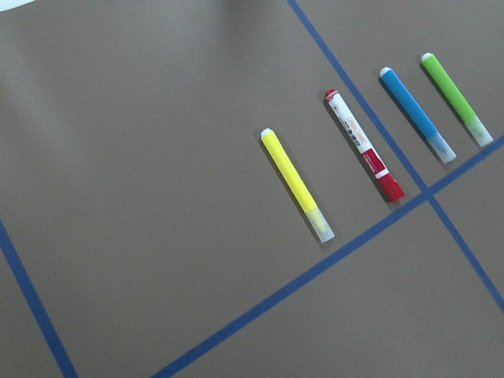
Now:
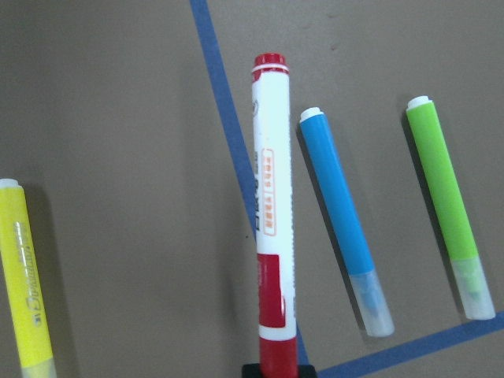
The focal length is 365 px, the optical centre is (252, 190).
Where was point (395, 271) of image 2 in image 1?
[445, 133]
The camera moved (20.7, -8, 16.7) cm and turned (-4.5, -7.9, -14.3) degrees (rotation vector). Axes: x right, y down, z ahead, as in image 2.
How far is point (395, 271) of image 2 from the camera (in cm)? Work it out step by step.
Same point in image 1: (445, 133)
Lens distortion: small
Corrected for the turn = (445, 133) rotated by (4.5, 7.9, 14.3) degrees = (530, 158)
Disparity in x = 530 - 395 = 135 px
Pixels from centre = 530 - 252 = 278 px
Depth = (focal length * move right - pixels from centre * move ahead) / disparity = (365 * 20.7 - 278 * 16.7) / 135 = (7555.5 - 4642.6) / 135 = 2912.9 / 135 = 21.6 cm
